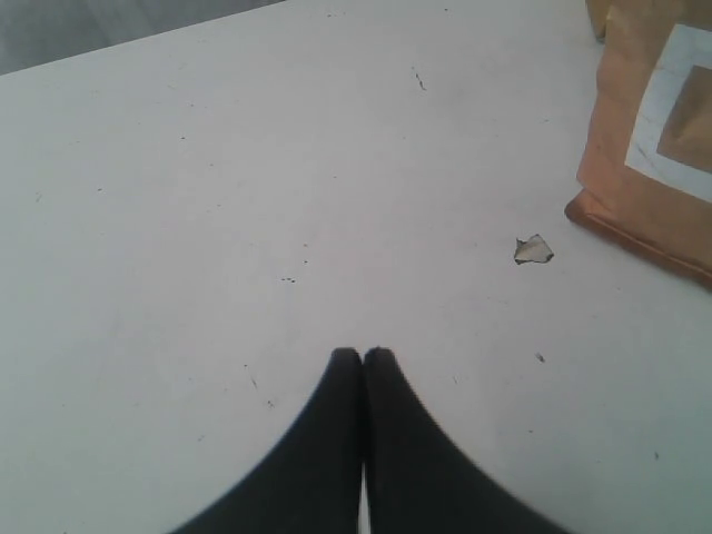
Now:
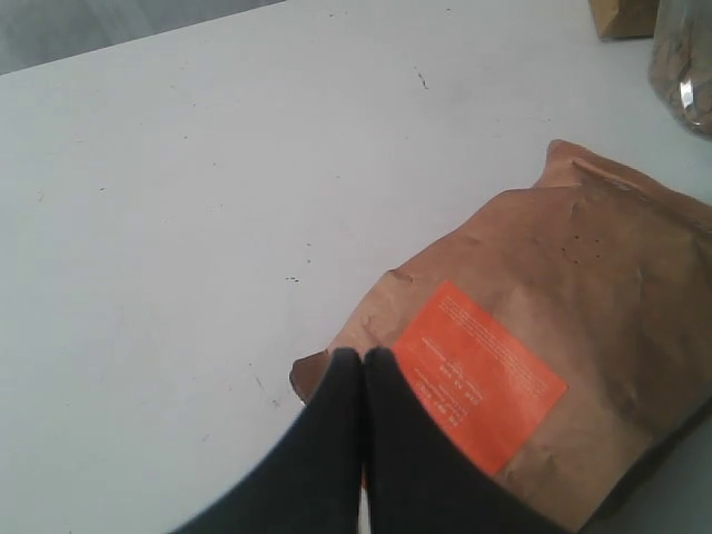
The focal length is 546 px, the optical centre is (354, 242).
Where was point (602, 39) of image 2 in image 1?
[599, 39]
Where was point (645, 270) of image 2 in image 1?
moved
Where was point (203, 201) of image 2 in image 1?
[200, 202]
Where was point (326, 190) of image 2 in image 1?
[323, 191]
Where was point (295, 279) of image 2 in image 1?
[292, 280]
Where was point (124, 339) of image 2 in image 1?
[120, 341]
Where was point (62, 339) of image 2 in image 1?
[59, 341]
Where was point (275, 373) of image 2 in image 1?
[271, 374]
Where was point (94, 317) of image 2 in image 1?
[90, 318]
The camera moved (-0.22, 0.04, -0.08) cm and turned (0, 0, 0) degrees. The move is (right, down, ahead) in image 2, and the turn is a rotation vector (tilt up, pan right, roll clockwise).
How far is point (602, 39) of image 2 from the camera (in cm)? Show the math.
In image 1: (599, 39)
Lens distortion: small
Without the rotation = (599, 39) rotated by (0, 0, 0) degrees = (599, 39)
Disparity in x = 599 - 602 = -3 px, too small to triangulate
Depth ≈ 46.1 cm
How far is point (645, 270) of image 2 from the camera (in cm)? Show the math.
In image 1: it moved, so can't triangulate
Depth ≈ 21.5 cm
